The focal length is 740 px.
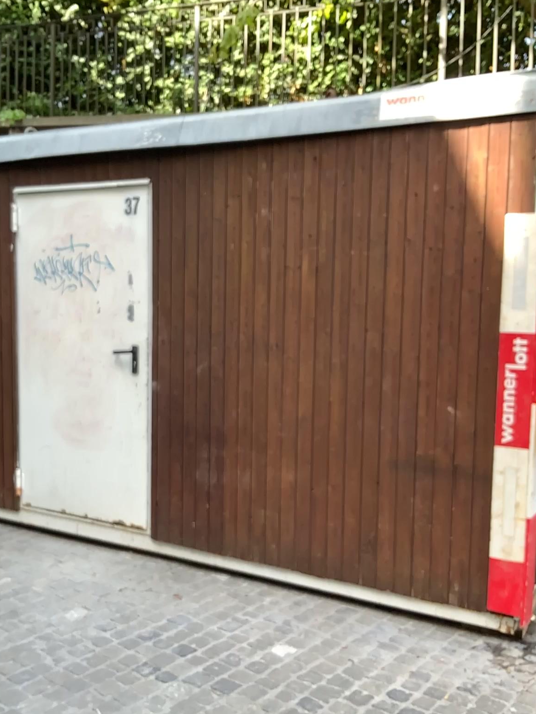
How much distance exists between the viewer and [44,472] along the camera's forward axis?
4.66 meters

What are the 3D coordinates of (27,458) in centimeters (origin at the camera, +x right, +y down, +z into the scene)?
(-155, 65, 473)

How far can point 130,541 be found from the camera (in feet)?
14.3

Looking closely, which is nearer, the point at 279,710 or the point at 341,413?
the point at 279,710

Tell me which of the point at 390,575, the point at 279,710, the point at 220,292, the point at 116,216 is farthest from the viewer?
the point at 116,216

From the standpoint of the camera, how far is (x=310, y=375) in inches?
147

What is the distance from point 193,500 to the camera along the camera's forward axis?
13.6 ft

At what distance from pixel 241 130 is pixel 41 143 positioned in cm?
138

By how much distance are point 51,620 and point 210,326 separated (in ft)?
5.46

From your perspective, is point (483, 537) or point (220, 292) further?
point (220, 292)

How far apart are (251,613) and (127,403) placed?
143cm

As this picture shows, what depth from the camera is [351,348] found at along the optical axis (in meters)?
3.62

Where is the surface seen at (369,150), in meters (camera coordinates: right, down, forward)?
(0.48, -0.97, 3.52)

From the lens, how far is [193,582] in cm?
392

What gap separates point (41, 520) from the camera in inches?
184

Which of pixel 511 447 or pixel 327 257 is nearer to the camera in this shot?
pixel 511 447

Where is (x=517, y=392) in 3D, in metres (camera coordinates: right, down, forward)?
(1.07, 0.15, 3.21)

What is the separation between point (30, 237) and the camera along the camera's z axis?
462 cm

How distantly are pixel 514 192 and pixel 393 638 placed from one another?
2033mm

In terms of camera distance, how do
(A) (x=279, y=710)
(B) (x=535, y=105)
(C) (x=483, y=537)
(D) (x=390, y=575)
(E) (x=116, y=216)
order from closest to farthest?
(A) (x=279, y=710) → (B) (x=535, y=105) → (C) (x=483, y=537) → (D) (x=390, y=575) → (E) (x=116, y=216)

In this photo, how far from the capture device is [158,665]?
3.01 metres

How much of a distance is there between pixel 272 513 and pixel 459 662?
1.19 meters

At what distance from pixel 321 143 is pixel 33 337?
2.21 metres
